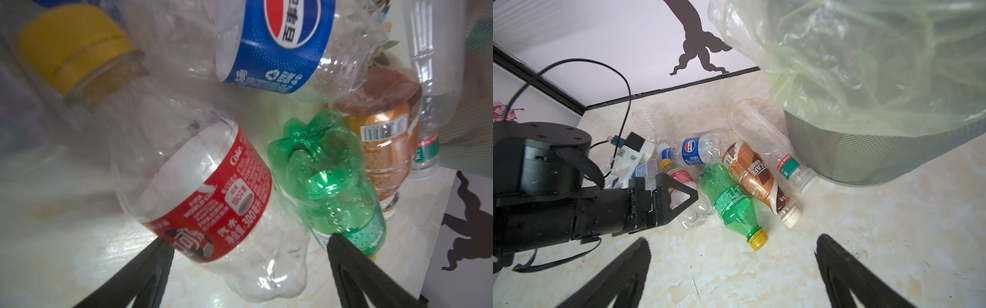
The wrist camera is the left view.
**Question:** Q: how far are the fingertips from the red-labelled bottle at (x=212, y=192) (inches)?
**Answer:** ~1.8 inches.

